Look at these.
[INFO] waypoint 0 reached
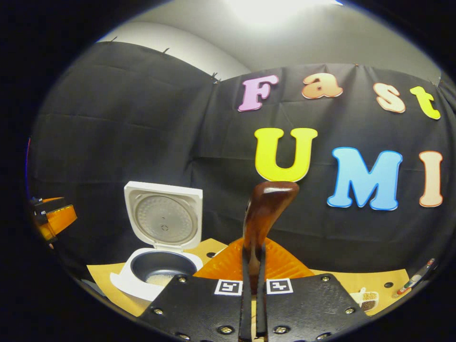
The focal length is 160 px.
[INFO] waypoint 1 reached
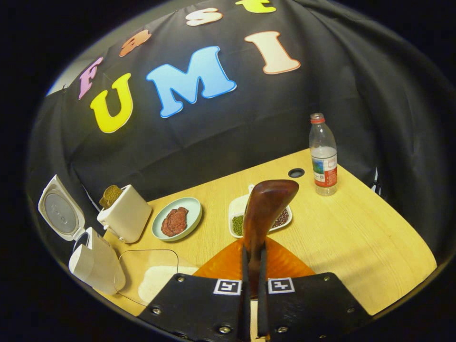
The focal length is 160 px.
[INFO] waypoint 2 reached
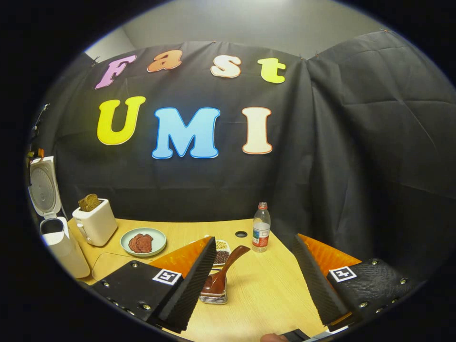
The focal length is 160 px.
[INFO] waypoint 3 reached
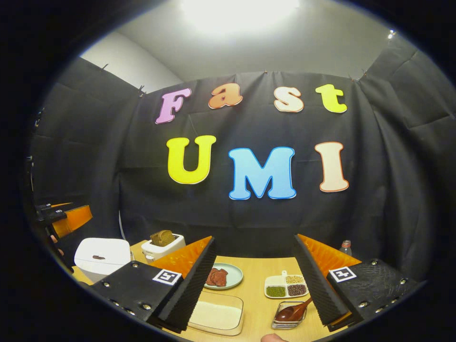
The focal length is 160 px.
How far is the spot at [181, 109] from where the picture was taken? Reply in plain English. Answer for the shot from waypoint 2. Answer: Estimated at 707 millimeters.
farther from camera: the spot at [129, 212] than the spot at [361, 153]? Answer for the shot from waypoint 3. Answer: yes
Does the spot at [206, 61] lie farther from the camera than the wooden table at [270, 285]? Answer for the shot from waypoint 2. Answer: yes
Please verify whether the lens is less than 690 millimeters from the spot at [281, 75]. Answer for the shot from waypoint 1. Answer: yes
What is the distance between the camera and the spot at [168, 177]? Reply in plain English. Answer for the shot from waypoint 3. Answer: Roughly 871 millimeters.
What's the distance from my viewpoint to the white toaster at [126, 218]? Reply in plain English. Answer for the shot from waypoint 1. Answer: Its depth is about 424 millimeters.
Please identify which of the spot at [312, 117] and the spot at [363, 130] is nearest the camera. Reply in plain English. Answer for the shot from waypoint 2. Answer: Pretty sure it's the spot at [363, 130].
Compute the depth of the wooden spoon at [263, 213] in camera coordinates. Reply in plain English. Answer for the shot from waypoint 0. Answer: 88 millimeters, roughly.
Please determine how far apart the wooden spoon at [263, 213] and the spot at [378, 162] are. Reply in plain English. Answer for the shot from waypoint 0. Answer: Approximately 692 millimeters.
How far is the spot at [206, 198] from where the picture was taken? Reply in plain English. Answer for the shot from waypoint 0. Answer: Around 1018 millimeters.
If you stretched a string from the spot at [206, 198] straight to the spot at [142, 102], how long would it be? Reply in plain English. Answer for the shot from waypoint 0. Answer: It's about 858 millimeters.
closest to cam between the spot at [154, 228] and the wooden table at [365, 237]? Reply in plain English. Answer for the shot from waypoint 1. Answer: Going with the wooden table at [365, 237].
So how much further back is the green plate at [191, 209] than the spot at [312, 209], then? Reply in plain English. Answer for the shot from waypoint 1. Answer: 178 millimeters behind.
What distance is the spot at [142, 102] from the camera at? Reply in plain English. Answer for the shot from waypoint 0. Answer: I'd say 783 millimeters.
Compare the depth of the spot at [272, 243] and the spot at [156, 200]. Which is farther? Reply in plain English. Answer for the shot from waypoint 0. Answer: The spot at [156, 200], it's more distant.
